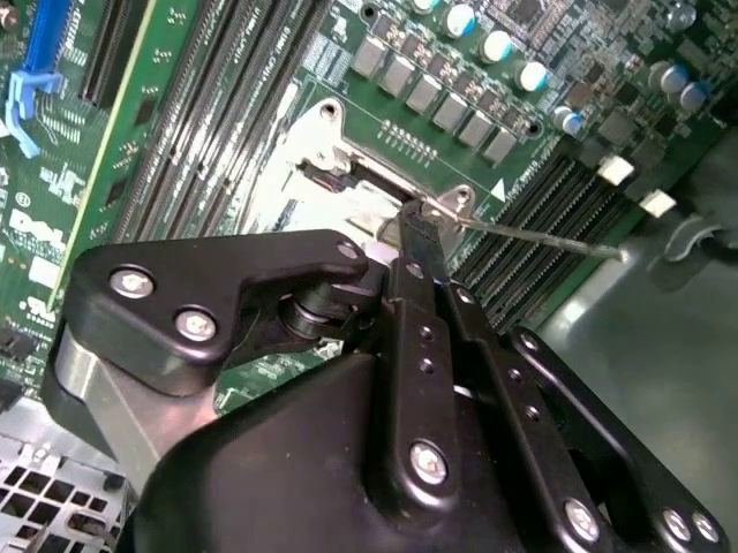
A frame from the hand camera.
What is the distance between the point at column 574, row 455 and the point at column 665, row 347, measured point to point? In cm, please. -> About 6 centimeters, straight-line.
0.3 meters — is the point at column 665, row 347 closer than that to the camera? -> Yes.
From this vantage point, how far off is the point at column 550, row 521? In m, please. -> Around 0.07 meters.
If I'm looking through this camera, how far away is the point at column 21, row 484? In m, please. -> It's roughly 0.24 meters from the lens.
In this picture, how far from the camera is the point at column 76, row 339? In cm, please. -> It's roughly 7 centimeters from the lens.
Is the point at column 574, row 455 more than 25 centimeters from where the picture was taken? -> No.
